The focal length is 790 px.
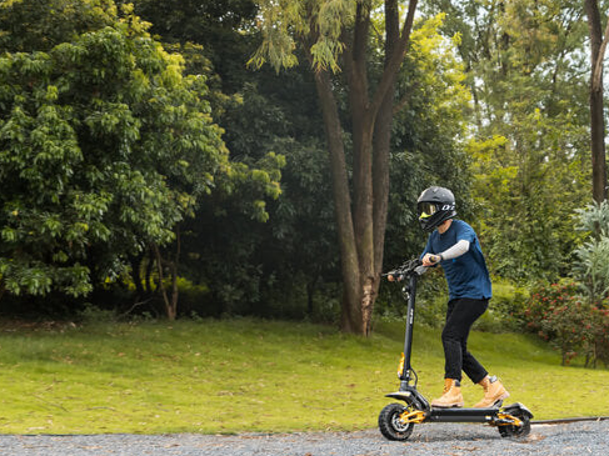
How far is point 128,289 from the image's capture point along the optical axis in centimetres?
1966

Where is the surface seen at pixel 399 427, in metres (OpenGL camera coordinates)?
(0.80, -1.68, -6.63)

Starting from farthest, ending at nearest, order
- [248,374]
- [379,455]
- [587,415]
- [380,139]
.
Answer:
[380,139]
[248,374]
[587,415]
[379,455]

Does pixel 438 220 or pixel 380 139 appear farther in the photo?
pixel 380 139

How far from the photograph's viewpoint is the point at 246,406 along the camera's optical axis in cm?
1008

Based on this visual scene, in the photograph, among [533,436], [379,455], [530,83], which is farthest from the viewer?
[530,83]

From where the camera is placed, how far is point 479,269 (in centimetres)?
696

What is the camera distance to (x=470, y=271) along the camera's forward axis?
692 centimetres

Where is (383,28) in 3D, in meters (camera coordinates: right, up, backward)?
(2.23, 5.66, -22.13)

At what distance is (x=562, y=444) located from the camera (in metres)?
6.55

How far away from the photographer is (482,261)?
7.02 metres

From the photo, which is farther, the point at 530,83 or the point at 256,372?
the point at 530,83

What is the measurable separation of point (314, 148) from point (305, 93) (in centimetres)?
170

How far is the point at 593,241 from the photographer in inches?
711

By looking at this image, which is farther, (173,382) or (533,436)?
(173,382)

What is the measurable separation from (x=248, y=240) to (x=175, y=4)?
5.82m

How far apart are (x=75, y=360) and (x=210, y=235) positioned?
6.31 metres

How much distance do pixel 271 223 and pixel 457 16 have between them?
2251cm

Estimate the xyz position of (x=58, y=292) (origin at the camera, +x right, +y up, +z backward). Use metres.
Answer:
(-5.61, -1.48, -17.94)

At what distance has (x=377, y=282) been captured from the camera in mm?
18113

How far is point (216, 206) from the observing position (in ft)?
59.1

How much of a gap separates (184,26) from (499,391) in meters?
13.7

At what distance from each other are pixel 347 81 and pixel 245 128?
2847 mm
